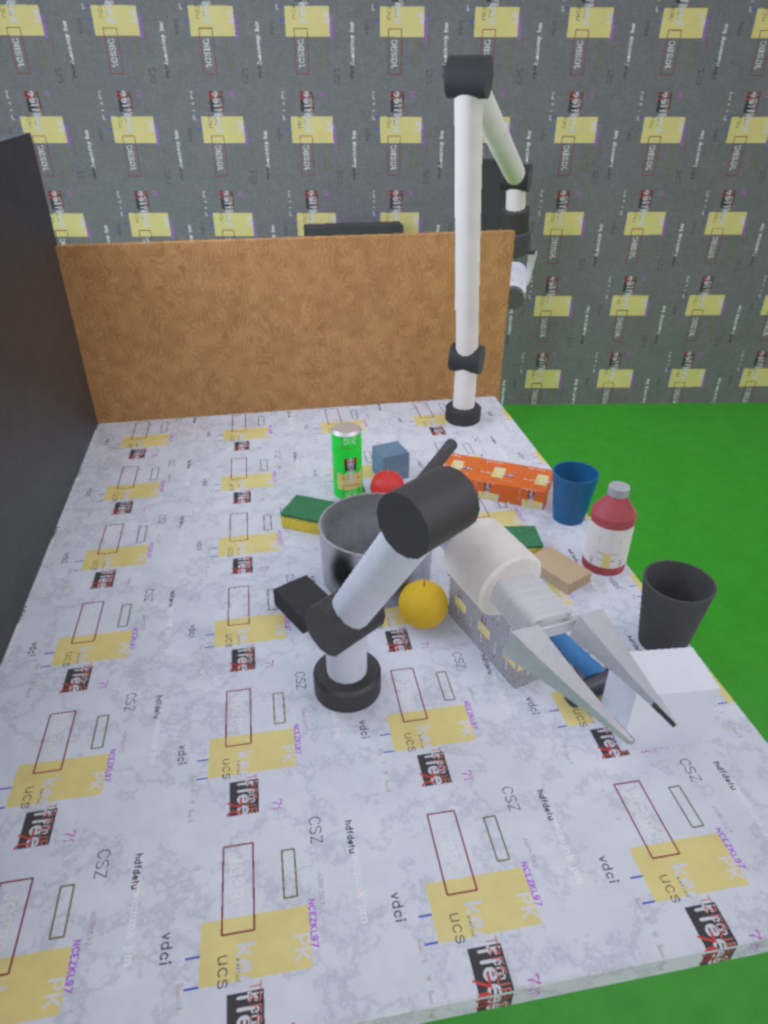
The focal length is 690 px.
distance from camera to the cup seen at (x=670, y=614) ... 0.86 m
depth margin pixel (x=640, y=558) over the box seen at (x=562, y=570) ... 1.58 m
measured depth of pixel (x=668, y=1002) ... 1.37 m
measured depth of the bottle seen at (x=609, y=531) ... 1.02 m
